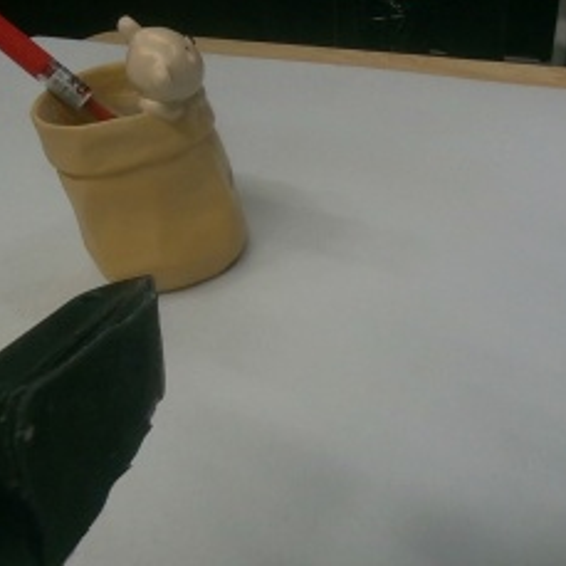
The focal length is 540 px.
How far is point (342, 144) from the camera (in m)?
0.34
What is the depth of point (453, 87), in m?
0.39
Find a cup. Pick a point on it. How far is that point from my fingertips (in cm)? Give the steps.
Where the fingertips would meet: at (402, 300), depth ~ 11.2 cm
Cup: at (139, 164), depth ~ 20.0 cm
Forward = object depth - fingertip depth = 20.0 - 11.2 = 8.8 cm
Right of the fingertips ~ -9.1 cm
Down from the fingertips ~ -4.6 cm
Distance = sqrt(forward**2 + right**2 + down**2) = sqrt(8.8**2 + (-9.1)**2 + (-4.6)**2) = 13.5 cm
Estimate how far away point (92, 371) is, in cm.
6.5
